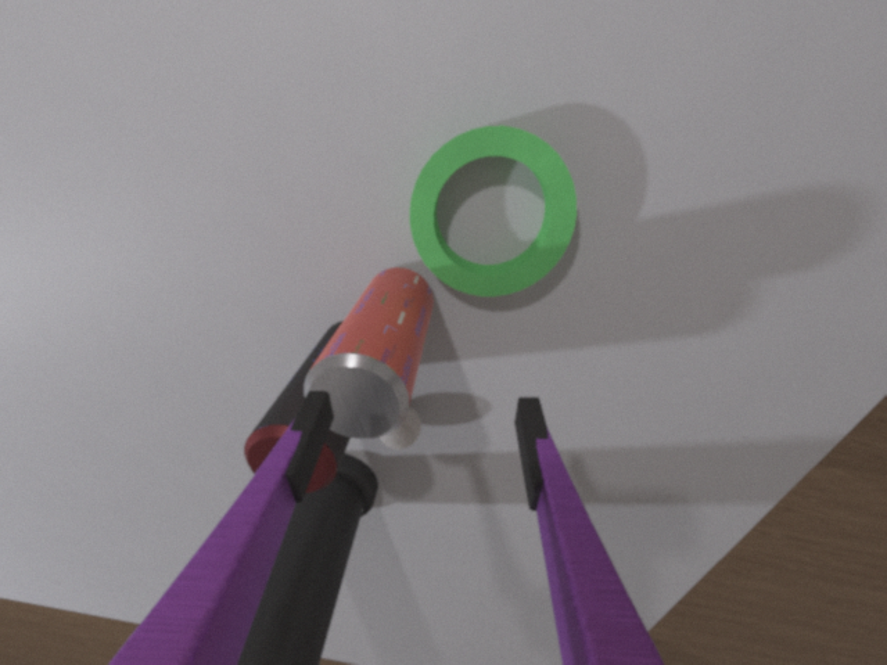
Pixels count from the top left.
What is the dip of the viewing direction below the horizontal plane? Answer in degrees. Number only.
61
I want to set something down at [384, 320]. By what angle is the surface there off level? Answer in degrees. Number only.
90
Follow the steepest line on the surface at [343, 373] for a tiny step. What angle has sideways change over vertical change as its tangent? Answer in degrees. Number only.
89
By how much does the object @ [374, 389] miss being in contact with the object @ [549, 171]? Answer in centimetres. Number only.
1.4
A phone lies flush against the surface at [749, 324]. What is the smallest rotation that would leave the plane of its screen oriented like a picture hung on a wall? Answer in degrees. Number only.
90
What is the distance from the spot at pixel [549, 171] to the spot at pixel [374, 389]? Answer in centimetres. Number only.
16.6
